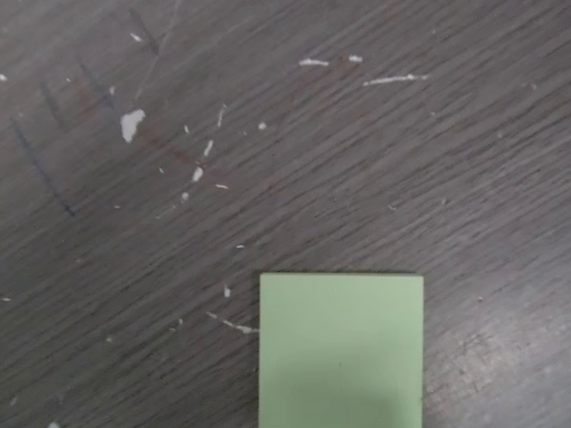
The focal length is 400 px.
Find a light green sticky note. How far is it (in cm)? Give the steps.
Pixel: (342, 325)
Edges: (260, 403), (422, 405)
Apparent size = sqrt((422 - 260)^2 + (405 - 403)^2) = 162 px
True size: about 5.2 cm
Depth = focal length * true size / apparent size = 400 * 5.2 / 162 = 12.8 cm
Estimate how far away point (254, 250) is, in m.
0.136
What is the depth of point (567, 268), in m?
0.130
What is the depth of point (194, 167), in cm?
13.7
